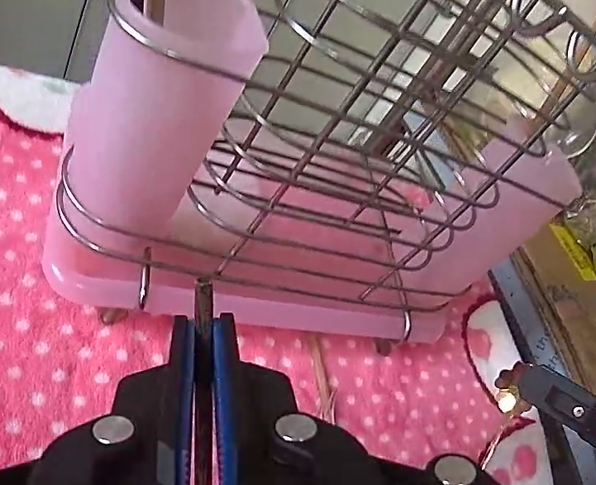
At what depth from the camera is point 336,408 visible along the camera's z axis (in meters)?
0.300

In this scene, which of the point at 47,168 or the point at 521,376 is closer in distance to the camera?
the point at 521,376

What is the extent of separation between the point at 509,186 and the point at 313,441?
224mm

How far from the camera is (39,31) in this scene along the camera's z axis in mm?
844

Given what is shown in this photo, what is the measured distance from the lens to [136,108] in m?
0.173

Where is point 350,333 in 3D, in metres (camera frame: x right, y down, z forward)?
(0.033, 0.055, 0.308)

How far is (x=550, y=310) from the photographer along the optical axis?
47.8 centimetres

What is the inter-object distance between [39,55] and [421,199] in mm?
830

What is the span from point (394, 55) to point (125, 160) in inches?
44.94

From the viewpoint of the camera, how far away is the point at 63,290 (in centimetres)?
22.6

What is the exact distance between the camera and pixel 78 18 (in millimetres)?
856

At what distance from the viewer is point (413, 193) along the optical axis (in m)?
0.479

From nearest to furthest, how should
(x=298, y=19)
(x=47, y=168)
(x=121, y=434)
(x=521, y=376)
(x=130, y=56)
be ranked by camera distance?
(x=121, y=434) < (x=130, y=56) < (x=521, y=376) < (x=47, y=168) < (x=298, y=19)

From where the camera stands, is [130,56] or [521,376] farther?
[521,376]

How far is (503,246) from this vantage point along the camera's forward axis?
0.953ft

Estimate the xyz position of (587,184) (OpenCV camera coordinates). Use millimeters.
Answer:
(386, -66, 593)

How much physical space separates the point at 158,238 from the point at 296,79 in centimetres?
101.0

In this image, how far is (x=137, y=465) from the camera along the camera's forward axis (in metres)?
0.073

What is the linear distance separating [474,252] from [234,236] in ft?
0.469

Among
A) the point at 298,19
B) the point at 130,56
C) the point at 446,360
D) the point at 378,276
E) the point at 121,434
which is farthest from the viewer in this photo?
the point at 298,19

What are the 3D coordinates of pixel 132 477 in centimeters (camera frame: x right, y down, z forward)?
(-2.4, 3.7, 7.1)

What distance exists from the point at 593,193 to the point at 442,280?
0.412 m

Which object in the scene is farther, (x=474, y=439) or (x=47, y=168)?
(x=474, y=439)
